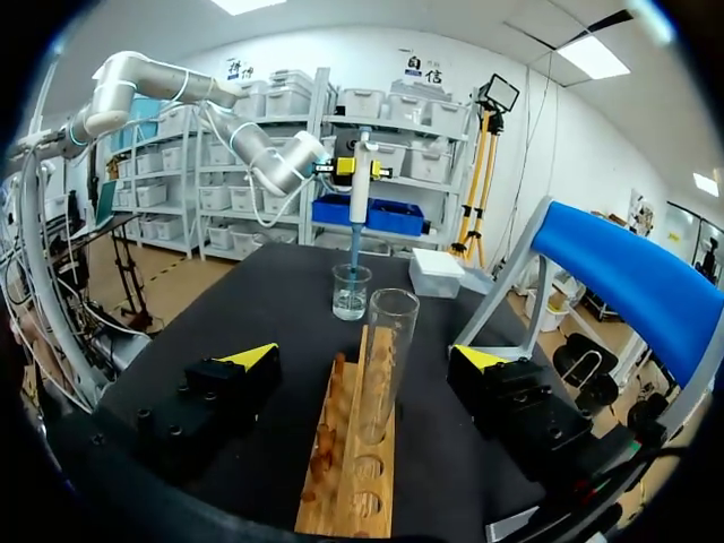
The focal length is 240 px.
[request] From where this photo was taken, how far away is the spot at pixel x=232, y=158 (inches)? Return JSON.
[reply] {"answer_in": 69.0}
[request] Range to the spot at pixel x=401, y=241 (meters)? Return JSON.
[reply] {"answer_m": 2.282}
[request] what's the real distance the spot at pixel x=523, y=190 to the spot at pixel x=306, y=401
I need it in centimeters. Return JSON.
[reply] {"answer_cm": 271.3}
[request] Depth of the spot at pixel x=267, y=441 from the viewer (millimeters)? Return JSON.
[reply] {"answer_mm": 185}
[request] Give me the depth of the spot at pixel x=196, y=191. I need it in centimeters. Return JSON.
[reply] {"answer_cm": 176.8}
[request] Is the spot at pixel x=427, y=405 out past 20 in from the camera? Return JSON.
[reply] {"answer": false}
